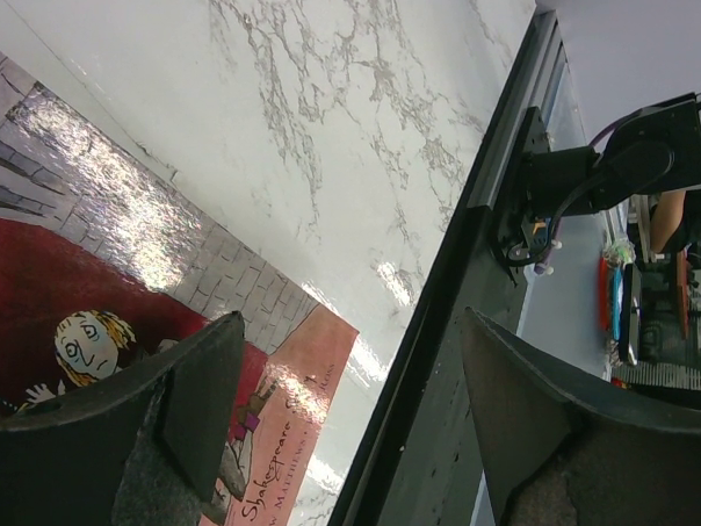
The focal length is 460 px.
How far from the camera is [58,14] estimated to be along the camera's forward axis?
0.437ft

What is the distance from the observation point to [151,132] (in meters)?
0.15

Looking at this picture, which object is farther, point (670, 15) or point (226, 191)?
point (670, 15)

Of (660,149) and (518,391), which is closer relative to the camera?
(518,391)

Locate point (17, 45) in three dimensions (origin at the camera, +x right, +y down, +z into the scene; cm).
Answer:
(-9.1, -5.9, 12.5)

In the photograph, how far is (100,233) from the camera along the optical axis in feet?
0.43

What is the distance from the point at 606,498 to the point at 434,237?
25.2 centimetres

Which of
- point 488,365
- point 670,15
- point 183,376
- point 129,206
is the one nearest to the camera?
point 183,376

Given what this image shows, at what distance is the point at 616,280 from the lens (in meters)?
0.73

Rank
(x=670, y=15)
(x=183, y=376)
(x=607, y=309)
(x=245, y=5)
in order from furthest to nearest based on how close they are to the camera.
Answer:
1. (x=607, y=309)
2. (x=670, y=15)
3. (x=245, y=5)
4. (x=183, y=376)

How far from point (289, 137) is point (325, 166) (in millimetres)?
26

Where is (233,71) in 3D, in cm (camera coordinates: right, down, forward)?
(-4.7, -7.6, 18.2)

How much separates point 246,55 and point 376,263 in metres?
0.12

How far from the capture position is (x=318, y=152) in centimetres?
22.0

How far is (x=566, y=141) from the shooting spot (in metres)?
0.60

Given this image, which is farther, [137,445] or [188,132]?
[188,132]

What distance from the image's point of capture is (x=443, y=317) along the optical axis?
0.32 meters

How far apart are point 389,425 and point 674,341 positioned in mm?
4105

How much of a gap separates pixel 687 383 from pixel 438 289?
14.054 feet

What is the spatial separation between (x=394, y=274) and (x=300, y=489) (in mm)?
125

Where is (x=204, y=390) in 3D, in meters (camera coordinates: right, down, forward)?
(-0.035, 0.031, 0.110)

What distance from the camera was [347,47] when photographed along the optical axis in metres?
0.24

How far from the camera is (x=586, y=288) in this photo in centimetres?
66.6
